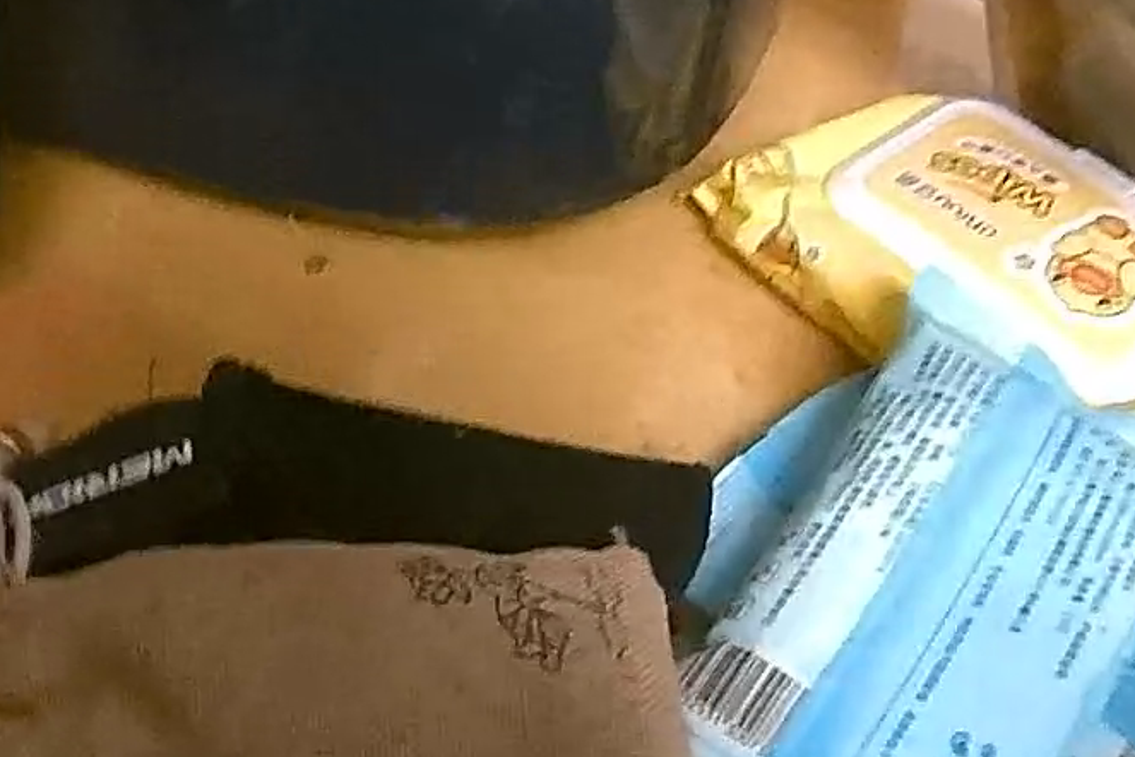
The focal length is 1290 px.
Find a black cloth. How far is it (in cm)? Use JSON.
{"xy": [255, 458], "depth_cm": 21.6}
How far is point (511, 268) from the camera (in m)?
0.282
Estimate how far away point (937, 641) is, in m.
0.193
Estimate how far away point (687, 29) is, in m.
0.260
